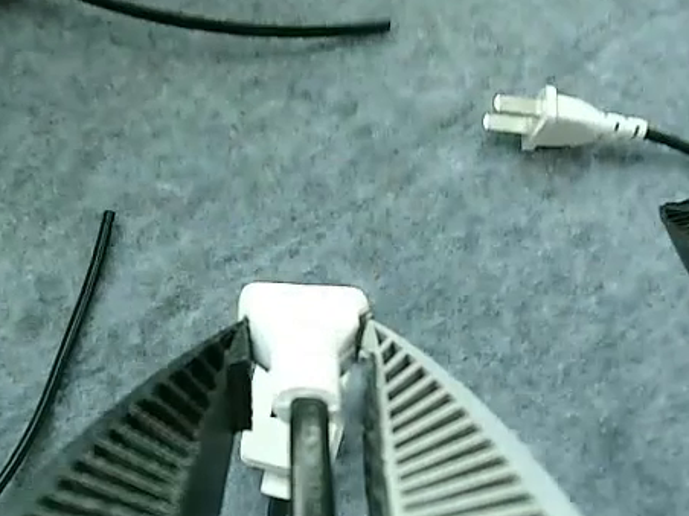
front-most of the spot at pixel 679,471, the spot at pixel 682,96 ... spot at pixel 679,471
camera range to the spot at pixel 459,317 (centimetres) ... 22.9
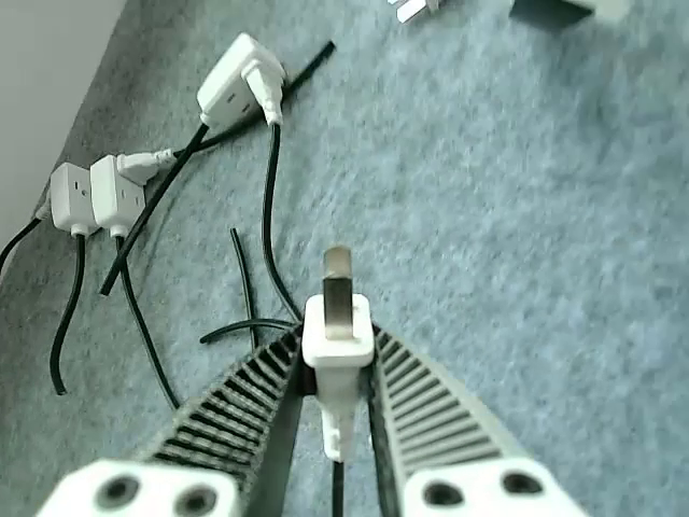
front-most of the white two-prong plug seen at 337,321, the spot at pixel 78,447 ... white two-prong plug seen at 337,321
camera range to the spot at pixel 649,46 (centimetres) ... 18.5
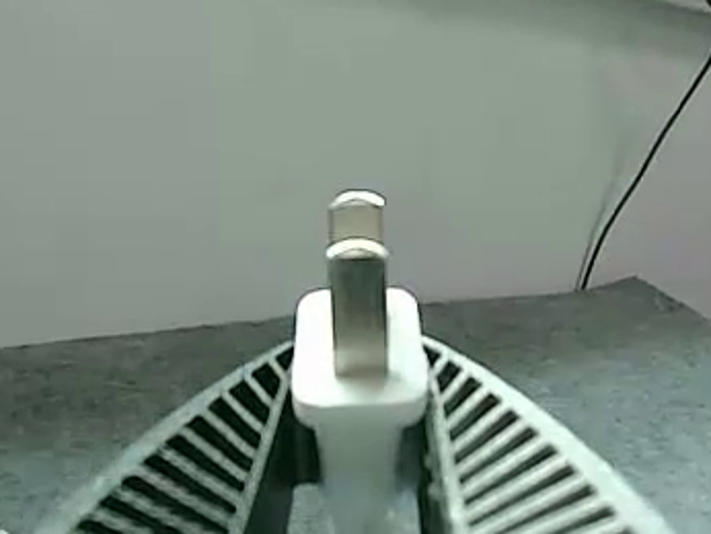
front-most of the white two-prong plug seen at 356,335, the wall seen at 140,91 ... white two-prong plug
camera range to the spot at pixel 611,434 (centimetres) ... 49.6
